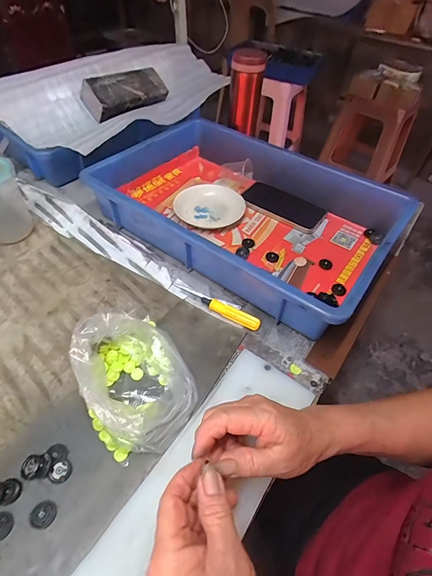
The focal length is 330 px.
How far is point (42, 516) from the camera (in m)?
0.276
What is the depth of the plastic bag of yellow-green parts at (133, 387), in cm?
33.7
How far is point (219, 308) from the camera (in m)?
0.427
